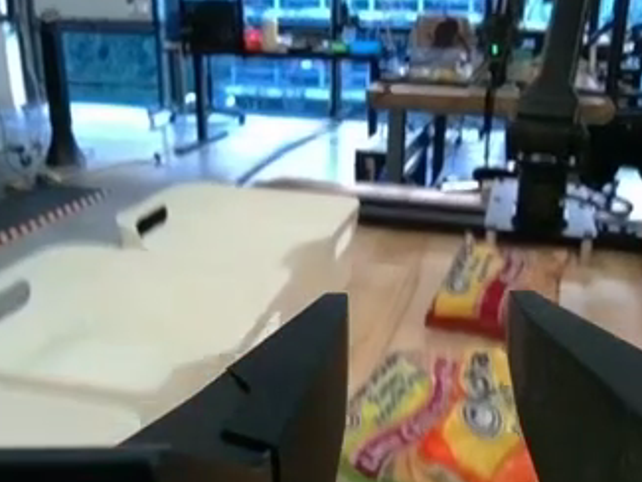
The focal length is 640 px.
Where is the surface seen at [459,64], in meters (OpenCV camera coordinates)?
(0.514, -0.656, 2.313)

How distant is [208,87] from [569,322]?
459.4 centimetres

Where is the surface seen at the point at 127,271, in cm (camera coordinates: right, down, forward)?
(-14.5, 2.2, 49.7)

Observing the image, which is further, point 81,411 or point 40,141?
point 40,141

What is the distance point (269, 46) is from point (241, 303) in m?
3.664

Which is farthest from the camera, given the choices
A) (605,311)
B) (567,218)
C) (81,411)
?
(567,218)

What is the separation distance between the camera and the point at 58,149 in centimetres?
377.6

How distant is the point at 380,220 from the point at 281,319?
1.221 ft

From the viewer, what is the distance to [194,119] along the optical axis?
4522 mm

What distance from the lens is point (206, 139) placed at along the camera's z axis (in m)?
4.252

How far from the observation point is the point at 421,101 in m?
2.051

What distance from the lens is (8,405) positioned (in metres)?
0.321

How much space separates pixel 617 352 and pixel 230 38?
13.395 ft

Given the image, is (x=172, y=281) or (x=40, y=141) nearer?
(x=172, y=281)

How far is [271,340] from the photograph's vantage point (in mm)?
87

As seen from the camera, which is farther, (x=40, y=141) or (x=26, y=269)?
(x=40, y=141)

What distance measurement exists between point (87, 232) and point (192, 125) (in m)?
1.749

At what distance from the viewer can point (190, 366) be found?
0.350m

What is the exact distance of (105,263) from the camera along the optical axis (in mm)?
498

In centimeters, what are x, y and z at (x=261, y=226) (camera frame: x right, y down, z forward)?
(-5.8, -1.6, 64.5)

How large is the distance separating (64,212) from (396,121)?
75.56 inches

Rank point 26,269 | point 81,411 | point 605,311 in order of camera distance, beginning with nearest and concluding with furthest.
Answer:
point 81,411, point 26,269, point 605,311

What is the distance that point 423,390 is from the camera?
0.406 meters
